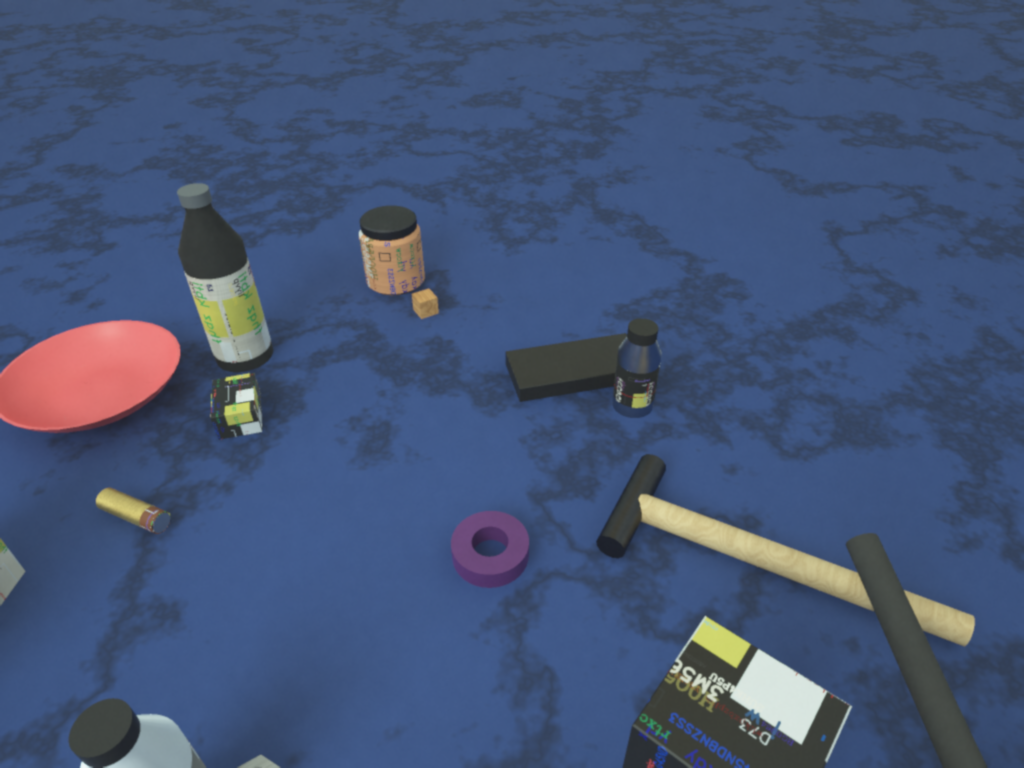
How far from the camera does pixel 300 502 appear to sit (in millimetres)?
671

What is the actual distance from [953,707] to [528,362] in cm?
50.1

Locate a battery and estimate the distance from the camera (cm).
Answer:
(133, 510), 64.0 cm

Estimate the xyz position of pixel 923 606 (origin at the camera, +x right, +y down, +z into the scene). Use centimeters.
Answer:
(32.2, 17.4, 55.5)

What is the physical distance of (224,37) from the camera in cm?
191.5

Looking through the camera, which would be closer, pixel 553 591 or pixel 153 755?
pixel 153 755

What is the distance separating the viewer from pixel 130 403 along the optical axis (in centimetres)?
77.4

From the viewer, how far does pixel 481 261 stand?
1.009m

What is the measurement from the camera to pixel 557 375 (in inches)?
30.76

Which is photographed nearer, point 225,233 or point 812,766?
point 812,766

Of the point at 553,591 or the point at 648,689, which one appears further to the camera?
the point at 553,591

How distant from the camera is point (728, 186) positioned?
1.191 metres

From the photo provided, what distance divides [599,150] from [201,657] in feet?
3.523

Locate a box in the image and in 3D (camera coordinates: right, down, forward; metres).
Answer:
(236,406), at (-0.283, 0.023, 0.728)

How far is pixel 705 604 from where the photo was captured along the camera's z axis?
58.6 cm

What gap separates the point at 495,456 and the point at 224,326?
13.17 inches

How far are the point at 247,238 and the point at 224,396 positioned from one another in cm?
41.0

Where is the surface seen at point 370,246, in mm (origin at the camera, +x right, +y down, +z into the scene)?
(-179, -173, 895)

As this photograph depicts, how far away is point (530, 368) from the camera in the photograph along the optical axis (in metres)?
0.791
